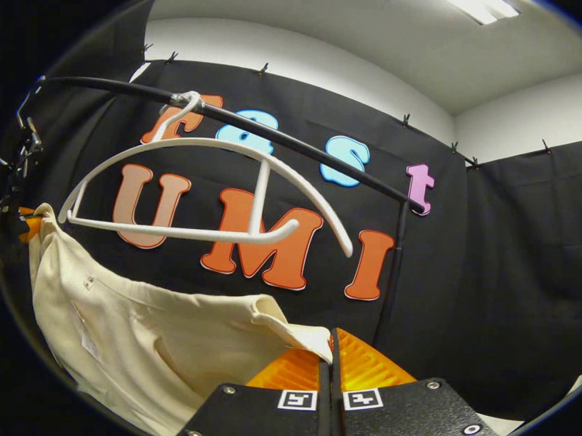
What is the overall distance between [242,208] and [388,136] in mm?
753

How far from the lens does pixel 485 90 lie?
1224 mm

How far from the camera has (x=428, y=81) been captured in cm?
151.3

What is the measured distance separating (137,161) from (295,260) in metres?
0.77

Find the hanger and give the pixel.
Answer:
[208, 186]

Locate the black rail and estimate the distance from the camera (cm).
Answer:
(293, 144), 29.5 cm

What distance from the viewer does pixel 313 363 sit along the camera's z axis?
9.5cm

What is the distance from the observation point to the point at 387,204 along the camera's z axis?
0.90 metres

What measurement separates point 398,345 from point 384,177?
34.23 inches

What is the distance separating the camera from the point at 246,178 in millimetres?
852

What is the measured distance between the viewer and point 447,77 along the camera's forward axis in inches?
53.22

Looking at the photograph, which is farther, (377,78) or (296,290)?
(377,78)

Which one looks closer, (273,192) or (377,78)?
(273,192)

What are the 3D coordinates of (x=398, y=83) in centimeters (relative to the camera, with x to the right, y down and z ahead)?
(93.9, -144.3, 159.9)

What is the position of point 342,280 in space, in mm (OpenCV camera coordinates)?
(193, 272, 832)

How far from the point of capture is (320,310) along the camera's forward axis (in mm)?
800

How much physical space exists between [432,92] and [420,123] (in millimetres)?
570

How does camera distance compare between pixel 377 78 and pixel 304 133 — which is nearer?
pixel 304 133

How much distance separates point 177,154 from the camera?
0.79 m
